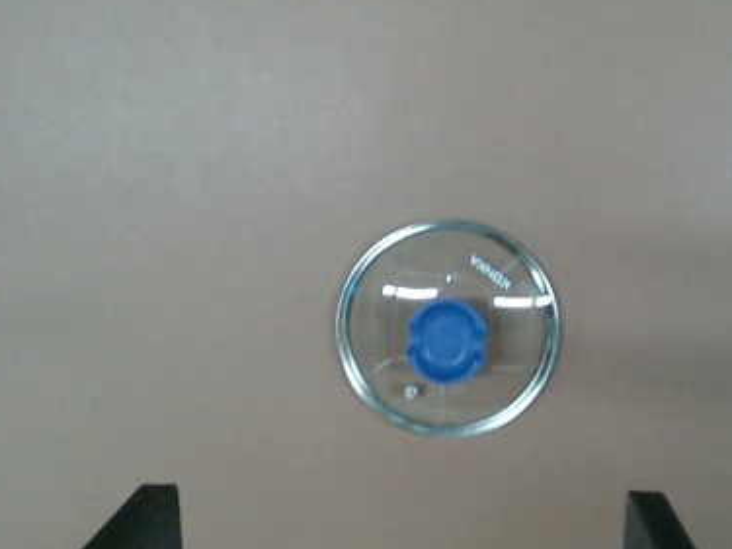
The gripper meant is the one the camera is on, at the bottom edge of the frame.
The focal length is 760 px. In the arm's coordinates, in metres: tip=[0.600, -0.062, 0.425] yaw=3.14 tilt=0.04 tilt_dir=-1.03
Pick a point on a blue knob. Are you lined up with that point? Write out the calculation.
Blue knob: pixel (447, 346)
Spot straight below the gripper: (447, 305)
Gap right in the image ~ 0.000 m
Gap up in the image ~ -0.029 m
Image right, in the arm's axes = (cos(yaw), sin(yaw)) = (cos(3.14), sin(3.14)) = (-1.000, 0.002)
Image up, in the arm's axes = (-sin(yaw), cos(yaw)) = (-0.002, -1.000)
Move = gap right * image right + gap up * image up = 0.000 * (-1.000, 0.002) + (-0.029) * (-0.002, -1.000) = (0.000, 0.029) m
Target = tip + move = (0.600, -0.062) + (0.000, 0.029) = (0.600, -0.033) m
Length of the move = sqrt(0.000**2 + 0.029**2) = 0.029 m
Lined up (within 0.02 m)? 0.029 >= 0.02, so no
